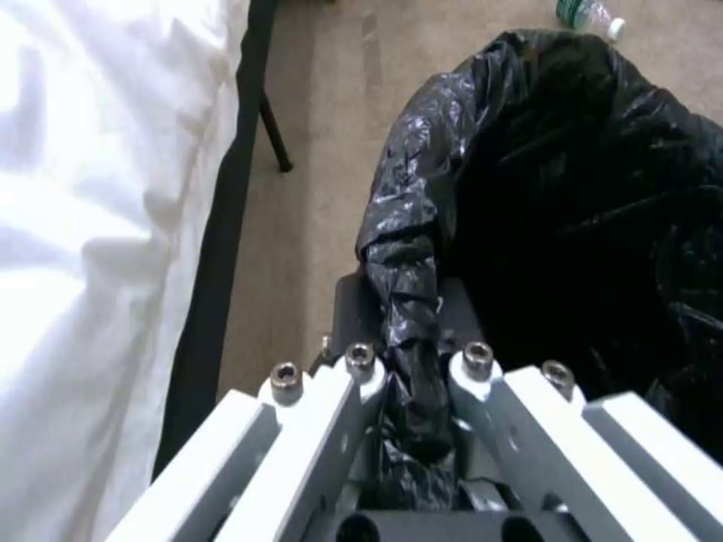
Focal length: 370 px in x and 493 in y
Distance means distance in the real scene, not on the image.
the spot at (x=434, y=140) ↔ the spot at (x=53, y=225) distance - 16.5 centimeters.
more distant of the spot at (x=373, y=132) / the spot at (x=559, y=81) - The spot at (x=373, y=132).
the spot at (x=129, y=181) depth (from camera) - 20.9 centimeters.
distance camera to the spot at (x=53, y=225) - 16.1 centimeters.
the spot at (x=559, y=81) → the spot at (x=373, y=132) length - 73.9 centimeters.
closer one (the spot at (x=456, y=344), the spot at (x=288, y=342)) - The spot at (x=456, y=344).
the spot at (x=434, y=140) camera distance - 12.2 centimeters.
